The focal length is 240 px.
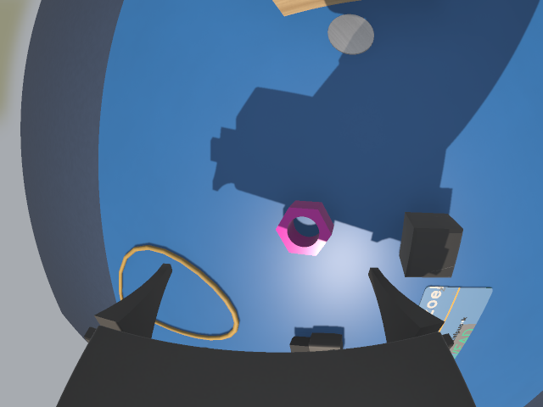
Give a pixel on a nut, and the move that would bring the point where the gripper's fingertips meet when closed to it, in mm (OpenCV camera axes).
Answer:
(302, 241), offset (18, -12, 21)

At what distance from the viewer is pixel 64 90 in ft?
4.516

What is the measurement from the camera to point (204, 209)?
155 millimetres

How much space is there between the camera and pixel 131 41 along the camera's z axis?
0.140 m

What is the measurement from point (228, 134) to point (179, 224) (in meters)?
0.078

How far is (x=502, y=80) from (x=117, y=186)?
0.290 metres

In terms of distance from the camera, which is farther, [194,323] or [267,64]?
[194,323]

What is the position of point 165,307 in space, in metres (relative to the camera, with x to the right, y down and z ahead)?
(-0.106, 0.105, 0.209)

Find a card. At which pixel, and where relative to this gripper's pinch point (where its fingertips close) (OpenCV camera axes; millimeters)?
[456,309], offset (122, 37, 4)

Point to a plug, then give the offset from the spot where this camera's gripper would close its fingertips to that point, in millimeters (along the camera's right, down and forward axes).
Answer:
(316, 342), offset (32, 63, 33)

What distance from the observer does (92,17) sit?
1.082 metres

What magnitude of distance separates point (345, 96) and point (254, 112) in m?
0.050

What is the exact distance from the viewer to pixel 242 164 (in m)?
0.137

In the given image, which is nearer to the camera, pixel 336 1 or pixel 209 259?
pixel 336 1

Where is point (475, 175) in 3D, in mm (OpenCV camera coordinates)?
(108, -15, 93)

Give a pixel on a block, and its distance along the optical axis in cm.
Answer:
(429, 244), 8.9 cm

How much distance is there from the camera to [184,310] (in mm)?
198

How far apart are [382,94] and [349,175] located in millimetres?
46

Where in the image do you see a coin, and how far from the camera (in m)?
(350, 34), 0.095 m

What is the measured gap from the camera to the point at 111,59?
0.497 feet

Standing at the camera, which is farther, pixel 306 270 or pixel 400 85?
pixel 306 270

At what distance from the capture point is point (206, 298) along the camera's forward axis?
0.181 metres
